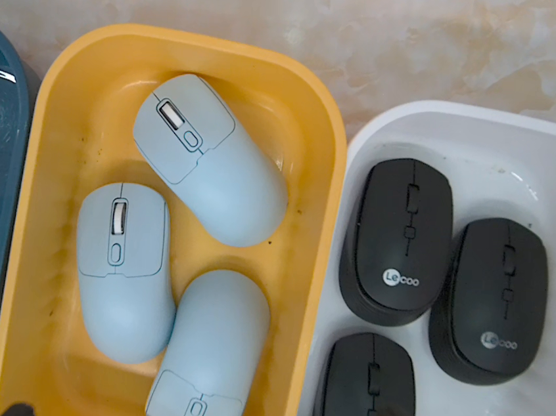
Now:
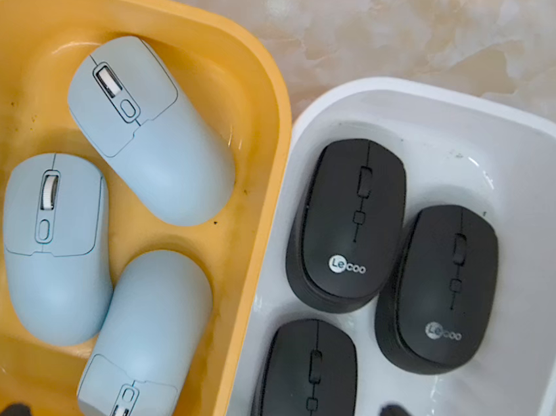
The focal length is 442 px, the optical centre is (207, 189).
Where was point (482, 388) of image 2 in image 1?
[541, 397]
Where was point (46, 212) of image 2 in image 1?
[117, 236]
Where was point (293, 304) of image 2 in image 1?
[348, 319]
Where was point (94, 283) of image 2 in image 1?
[160, 303]
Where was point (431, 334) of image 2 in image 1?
[487, 343]
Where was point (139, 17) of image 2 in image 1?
[198, 57]
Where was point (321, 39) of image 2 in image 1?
[362, 68]
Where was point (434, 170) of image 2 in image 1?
[478, 185]
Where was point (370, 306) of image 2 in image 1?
[423, 319]
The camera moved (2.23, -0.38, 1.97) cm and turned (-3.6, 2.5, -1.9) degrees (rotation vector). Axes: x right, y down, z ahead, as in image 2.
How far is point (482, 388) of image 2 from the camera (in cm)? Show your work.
Match in image 1: (541, 397)
Lens distortion: small, but non-square pixels can throw off triangulation
Depth by eye ~ 25.8 cm
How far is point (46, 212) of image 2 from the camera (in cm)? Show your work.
Match in image 1: (117, 236)
Lens distortion: small
Without the rotation = (117, 236) rotated by (3.6, -2.5, 1.9) degrees = (96, 205)
Disparity in x = 96 - 46 = 50 px
Pixels from centre = 96 - 207 = -111 px
Depth = (focal length * move right - pixels from centre * move ahead) / disparity = (442 * 2.23 - (-111) * 1.97) / 50 = (985.66 - (-218.67)) / 50 = 1204.33 / 50 = 24.1 cm
